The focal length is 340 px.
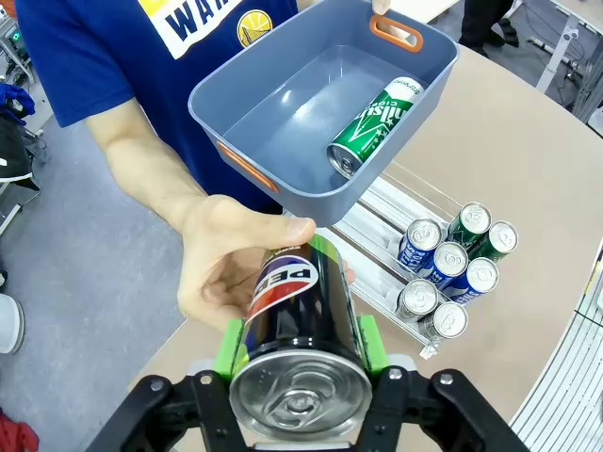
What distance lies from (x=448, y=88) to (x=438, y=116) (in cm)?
9.9

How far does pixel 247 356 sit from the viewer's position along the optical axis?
105 mm

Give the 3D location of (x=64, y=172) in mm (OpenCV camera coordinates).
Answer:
(-1706, -399, 1990)

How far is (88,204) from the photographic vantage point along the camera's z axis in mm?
1844

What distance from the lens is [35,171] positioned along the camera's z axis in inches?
80.77

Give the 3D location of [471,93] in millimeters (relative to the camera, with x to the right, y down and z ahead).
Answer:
(413, -330, 715)

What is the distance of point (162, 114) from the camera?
1.465ft

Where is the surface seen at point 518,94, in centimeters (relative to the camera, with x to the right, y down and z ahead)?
(55.6, -34.5, 70.2)

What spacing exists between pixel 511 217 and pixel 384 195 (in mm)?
270

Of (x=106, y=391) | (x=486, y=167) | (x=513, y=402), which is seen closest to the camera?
(x=513, y=402)

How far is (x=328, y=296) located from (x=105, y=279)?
1.883 m

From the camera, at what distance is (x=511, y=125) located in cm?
67.1

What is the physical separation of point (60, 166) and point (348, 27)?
8.021 feet

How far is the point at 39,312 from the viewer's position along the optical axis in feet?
5.244

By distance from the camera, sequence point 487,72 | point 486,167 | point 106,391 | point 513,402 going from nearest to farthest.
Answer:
1. point 513,402
2. point 486,167
3. point 487,72
4. point 106,391

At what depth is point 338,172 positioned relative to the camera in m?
0.375

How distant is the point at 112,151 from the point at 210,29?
7.94 inches

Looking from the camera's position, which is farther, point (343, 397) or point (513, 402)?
point (513, 402)

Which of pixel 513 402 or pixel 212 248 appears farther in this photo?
pixel 513 402

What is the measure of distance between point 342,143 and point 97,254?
1.855 metres

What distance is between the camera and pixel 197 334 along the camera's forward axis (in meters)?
0.601

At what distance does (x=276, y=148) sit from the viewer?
40.2cm

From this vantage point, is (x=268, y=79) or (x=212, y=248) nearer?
(x=212, y=248)
